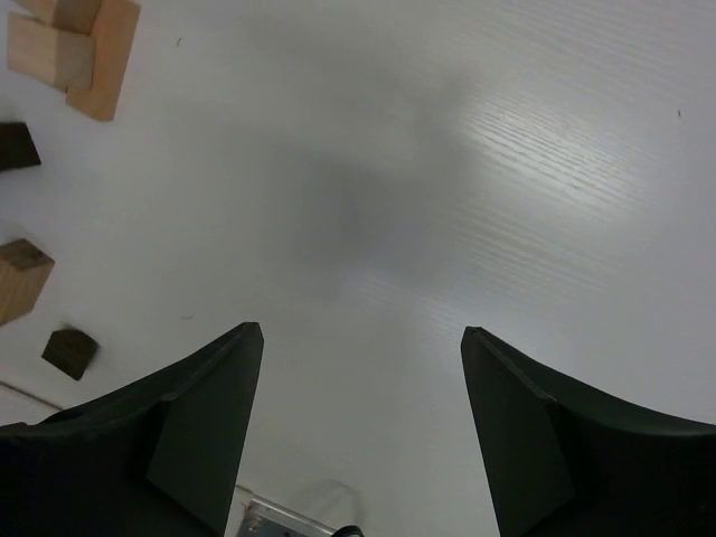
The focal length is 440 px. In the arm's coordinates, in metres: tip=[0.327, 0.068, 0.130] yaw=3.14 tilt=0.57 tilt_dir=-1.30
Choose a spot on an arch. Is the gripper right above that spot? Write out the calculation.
Arch: at (18, 145)
Spot straight below the gripper: (398, 239)
Offset right in the image ≈ -0.257 m
Offset up in the image ≈ 0.061 m
Image right, in the arm's axes = (cos(yaw), sin(yaw)) = (cos(3.14), sin(3.14)) = (-1.000, 0.002)
Image up, in the arm's axes = (-sin(yaw), cos(yaw)) = (-0.002, -1.000)
Move = offset right × image right + offset up × image up = -0.257 × (-1.000, 0.002) + 0.061 × (-0.002, -1.000) = (0.257, -0.062) m
New position = tip + move = (0.327, 0.068) + (0.257, -0.062) = (0.584, 0.006) m
Length of the move = √(0.257² + (-0.062)²) = 0.264 m
Lined up (within 0.02 m)? 0.264 ≥ 0.02, so no
